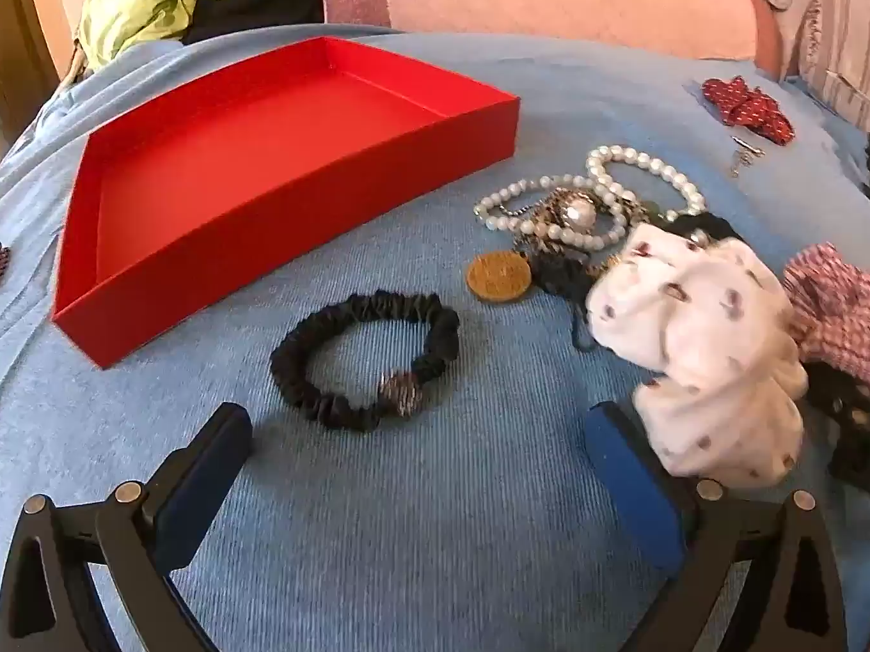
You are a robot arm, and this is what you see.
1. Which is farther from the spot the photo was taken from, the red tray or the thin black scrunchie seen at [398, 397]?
red tray
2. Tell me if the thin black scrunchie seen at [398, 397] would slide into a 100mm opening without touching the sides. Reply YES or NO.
YES.
